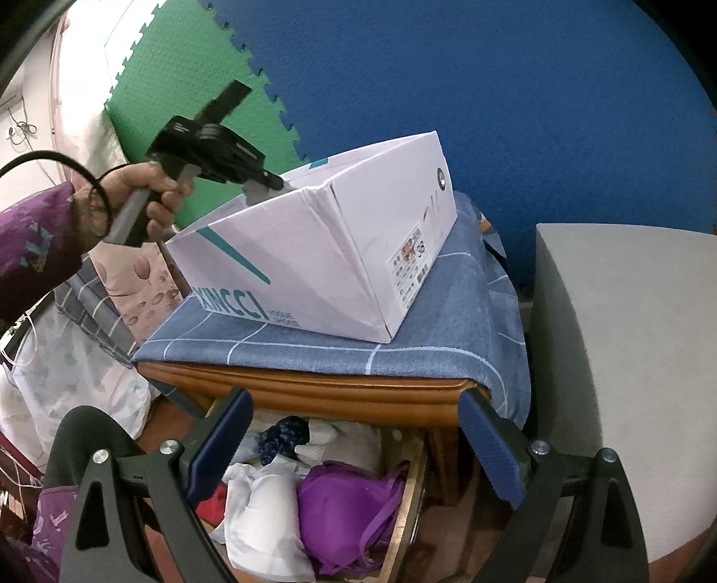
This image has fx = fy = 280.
### How far is the purple bra near (345, 507) from where the picture was taken, in centimeters?
22.2

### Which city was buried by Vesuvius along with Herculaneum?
Pompeii was buried along with Herculaneum in AD 79.

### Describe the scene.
A white cardboard box sits on a small wooden table draped with a blue cloth, and a hand on the left holds a dark tool by the box. Below is an open drawer of clothes and fabric, with green and blue padded panels behind and a pale grey block-like piece on the right. Dark gripper fingers with blue pads reach in from the bottom.

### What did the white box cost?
Can't tell from the photo.

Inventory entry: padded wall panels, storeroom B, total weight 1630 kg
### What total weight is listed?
The listed total weight is 1630 kg.

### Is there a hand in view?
Yes, a hand is visible on the left.

